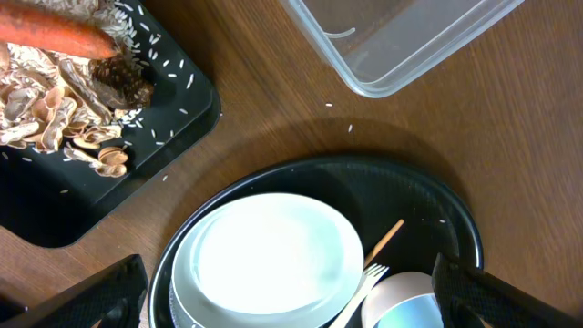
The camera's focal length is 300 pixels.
(1) Where along the depth axis is the carrot at column 55, row 35, counting from the camera (inches)?
Solution: Around 7.1 in.
(2) The gripper should point straight at the carrot at column 55, row 35. How far must it move in each in-plane direction (inches)?
Solution: Left by 5.8 in, then up by 2.5 in.
